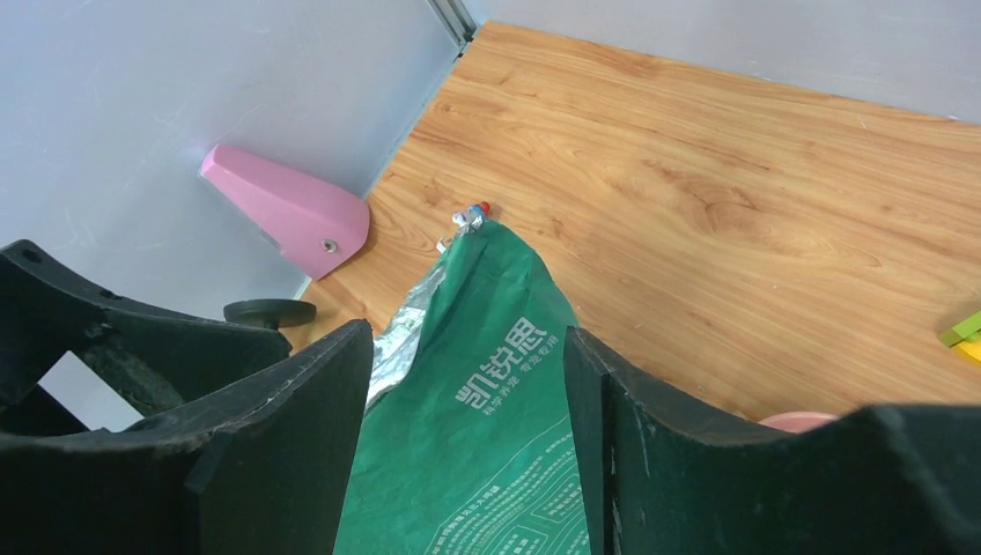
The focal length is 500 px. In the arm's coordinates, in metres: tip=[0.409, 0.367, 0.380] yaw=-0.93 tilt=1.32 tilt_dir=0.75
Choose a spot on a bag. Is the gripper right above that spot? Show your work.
Bag: at (464, 473)
Going straight down, the gripper lands at: (500, 355)
Gap right in the image ~ -0.031 m
Gap up in the image ~ -0.036 m
Image right, in the arm's axes = (cos(yaw), sin(yaw)) = (cos(-0.93), sin(-0.93)) = (0.598, -0.802)
Image up, in the arm's axes = (-sin(yaw), cos(yaw)) = (0.802, 0.598)
Move = gap right * image right + gap up * image up = -0.031 * (0.598, -0.802) + (-0.036) * (0.802, 0.598) = (-0.047, 0.003) m
Goal = tip + move = (0.409, 0.367) + (-0.047, 0.003) = (0.362, 0.370) m
Length of the move = sqrt((-0.047)**2 + 0.003**2) = 0.047 m
Lined up (within 0.02 m)? 0.047 >= 0.02, so no
